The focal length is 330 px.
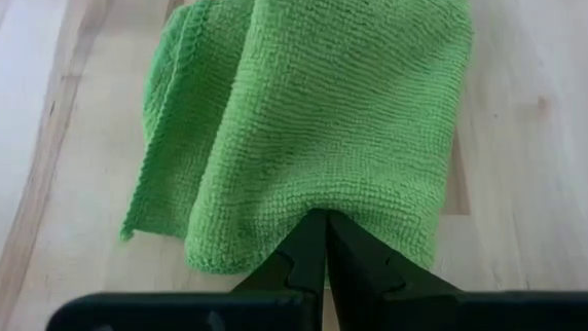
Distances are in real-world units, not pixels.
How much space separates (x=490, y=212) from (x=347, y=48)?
0.077 metres

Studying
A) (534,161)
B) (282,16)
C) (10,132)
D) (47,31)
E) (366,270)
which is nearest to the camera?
(366,270)

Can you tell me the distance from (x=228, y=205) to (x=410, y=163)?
0.202 feet

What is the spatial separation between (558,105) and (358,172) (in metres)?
0.092

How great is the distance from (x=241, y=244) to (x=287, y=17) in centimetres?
7.2

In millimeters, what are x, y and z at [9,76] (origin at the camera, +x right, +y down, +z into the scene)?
(-137, -43, 158)

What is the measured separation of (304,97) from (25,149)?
0.414ft

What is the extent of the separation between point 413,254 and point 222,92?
0.085 meters

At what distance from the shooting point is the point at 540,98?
0.133 m

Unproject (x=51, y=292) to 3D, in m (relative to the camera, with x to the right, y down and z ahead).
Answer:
(-0.088, 0.046, 0.120)

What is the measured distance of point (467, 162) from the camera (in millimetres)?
126

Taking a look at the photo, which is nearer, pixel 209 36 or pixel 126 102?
pixel 209 36

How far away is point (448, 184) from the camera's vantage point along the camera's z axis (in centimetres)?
12.3

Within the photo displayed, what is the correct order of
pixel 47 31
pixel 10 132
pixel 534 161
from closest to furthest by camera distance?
pixel 534 161 → pixel 10 132 → pixel 47 31

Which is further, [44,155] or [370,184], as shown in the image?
[44,155]

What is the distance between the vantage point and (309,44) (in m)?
0.104

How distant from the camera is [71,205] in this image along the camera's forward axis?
0.432 ft

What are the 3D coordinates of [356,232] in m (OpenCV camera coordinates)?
(0.016, 0.017, 0.086)

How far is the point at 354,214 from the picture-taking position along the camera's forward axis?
0.104 m

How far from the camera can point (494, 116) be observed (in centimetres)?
13.2

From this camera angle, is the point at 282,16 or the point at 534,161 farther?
the point at 534,161

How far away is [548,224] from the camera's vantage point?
0.378 ft

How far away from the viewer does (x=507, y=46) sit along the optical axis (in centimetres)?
14.3
